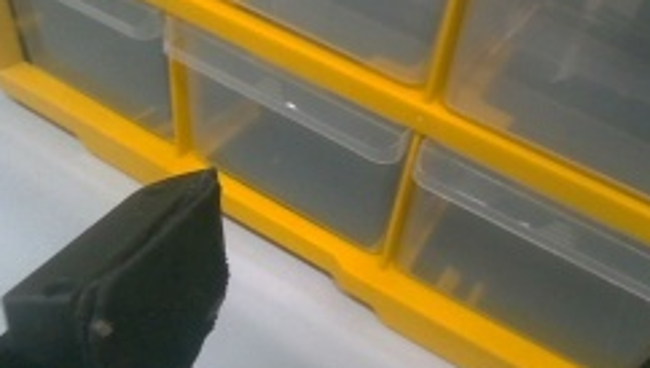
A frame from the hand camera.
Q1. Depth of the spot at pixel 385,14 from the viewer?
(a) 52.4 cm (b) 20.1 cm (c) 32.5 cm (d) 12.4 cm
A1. b

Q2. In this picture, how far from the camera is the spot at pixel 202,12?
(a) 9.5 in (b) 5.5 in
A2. a

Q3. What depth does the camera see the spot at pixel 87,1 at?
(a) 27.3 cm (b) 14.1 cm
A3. a

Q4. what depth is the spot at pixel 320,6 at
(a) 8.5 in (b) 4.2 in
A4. a

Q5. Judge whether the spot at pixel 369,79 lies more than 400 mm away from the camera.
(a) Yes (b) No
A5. b

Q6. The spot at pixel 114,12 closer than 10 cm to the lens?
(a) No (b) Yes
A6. a

